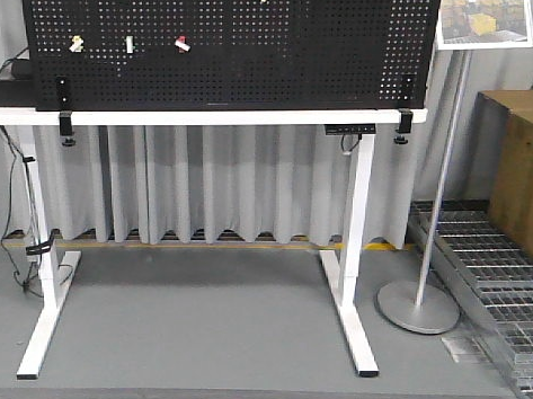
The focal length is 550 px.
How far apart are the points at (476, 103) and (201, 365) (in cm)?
157.2
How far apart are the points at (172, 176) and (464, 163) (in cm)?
128.3
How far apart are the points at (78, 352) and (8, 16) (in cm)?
124.3
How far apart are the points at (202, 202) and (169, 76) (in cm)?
99.6
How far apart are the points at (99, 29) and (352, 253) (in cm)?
111.5
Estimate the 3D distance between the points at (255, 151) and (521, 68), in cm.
110.6
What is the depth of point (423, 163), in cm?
245.8
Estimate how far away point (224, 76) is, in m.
1.40
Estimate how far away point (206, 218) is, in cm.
233.5
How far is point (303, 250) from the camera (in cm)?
235.4
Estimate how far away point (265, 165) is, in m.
2.28
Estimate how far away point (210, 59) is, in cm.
138.9
